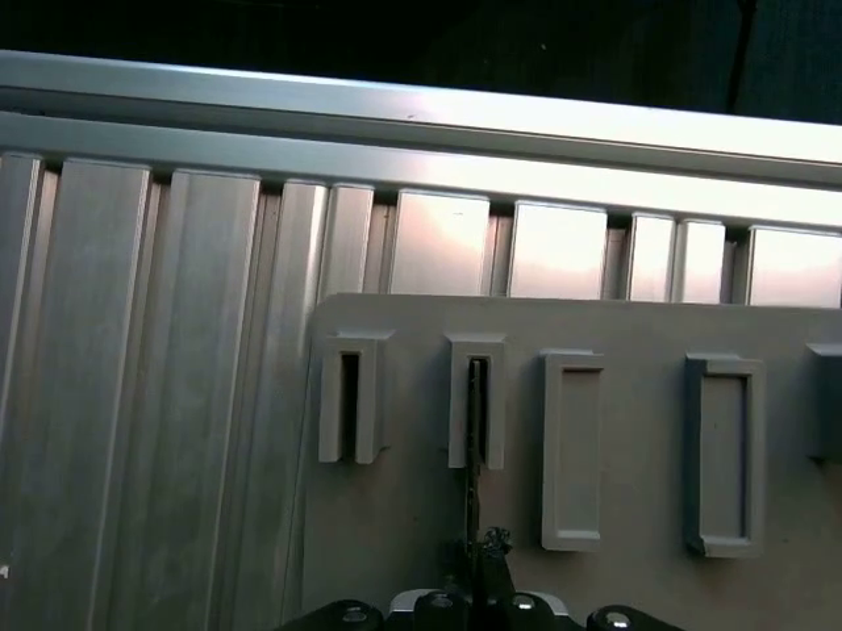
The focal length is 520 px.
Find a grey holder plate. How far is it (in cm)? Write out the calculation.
Pixel: (655, 433)
Opposite edges: (570, 606), (581, 302)
Apparent size = sqrt((581 - 570)**2 + (606 - 302)**2) = 304 px
Actual size ~ 9.3 cm
Distance from the camera = focal length * actual size / apparent size = 520 * 9.3 / 304 = 15.9 cm
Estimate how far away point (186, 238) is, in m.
0.17
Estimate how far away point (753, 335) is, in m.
0.17
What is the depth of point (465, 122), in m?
0.17
